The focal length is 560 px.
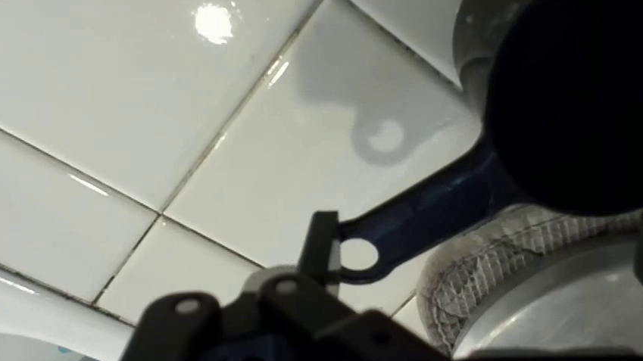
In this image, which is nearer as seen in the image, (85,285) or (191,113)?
(191,113)

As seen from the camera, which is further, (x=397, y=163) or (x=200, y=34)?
(x=397, y=163)

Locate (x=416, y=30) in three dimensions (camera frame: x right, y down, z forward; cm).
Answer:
(3.3, -5.2, 18.7)

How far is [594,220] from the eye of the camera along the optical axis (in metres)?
0.216

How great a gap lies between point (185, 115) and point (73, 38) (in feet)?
0.136

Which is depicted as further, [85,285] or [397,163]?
[85,285]

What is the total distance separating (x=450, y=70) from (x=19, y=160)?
0.157m

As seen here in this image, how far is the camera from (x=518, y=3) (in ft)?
0.423

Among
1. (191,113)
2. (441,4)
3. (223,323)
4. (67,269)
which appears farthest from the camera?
(67,269)

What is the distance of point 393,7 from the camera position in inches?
7.19

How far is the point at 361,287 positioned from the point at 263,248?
47 mm

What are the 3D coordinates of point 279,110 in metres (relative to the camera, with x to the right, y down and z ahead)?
(-0.015, -0.025, 0.202)

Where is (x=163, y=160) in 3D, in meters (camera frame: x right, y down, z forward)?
(-0.057, -0.007, 0.213)

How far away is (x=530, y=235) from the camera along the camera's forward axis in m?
0.222

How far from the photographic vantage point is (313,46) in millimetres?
190

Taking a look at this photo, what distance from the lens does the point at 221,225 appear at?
0.229 m

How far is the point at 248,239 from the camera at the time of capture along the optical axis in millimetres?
232

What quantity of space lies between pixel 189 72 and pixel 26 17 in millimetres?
50

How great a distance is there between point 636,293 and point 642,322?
0.019m

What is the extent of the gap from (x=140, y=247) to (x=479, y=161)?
0.484ft

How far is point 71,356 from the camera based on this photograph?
0.515 meters

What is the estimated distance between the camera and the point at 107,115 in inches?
8.00

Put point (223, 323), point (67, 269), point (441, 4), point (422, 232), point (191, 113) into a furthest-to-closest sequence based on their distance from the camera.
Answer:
point (67, 269) → point (191, 113) → point (441, 4) → point (422, 232) → point (223, 323)
